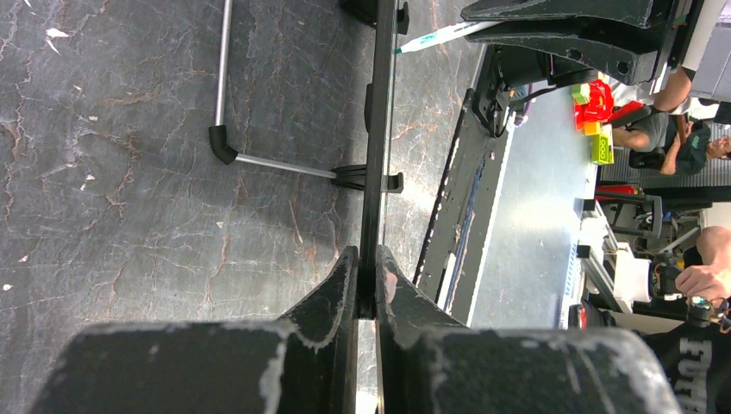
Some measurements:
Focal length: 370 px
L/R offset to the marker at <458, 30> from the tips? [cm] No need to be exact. 7 to the right
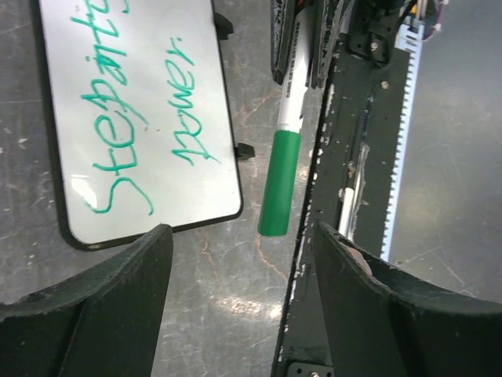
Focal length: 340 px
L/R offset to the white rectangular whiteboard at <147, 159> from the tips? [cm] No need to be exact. 8 to the left
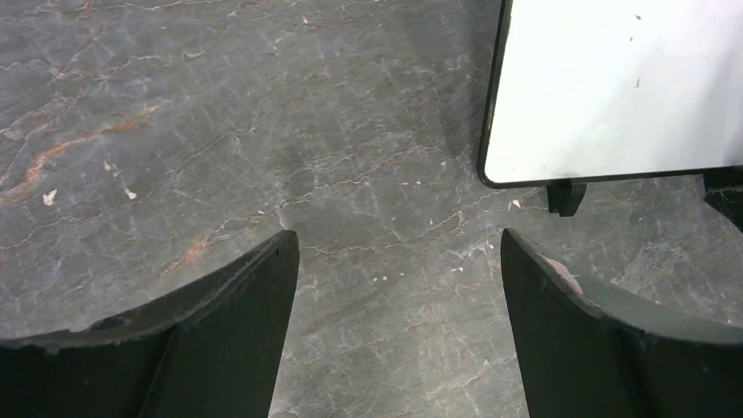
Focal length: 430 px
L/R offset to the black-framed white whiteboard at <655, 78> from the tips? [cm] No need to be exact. 18 to the right
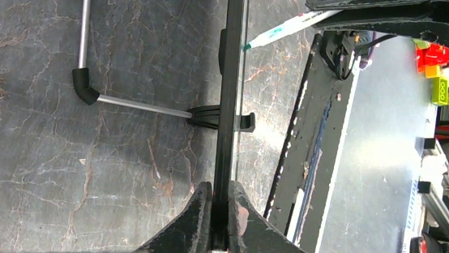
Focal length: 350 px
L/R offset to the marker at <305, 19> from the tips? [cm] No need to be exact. 6 to the right
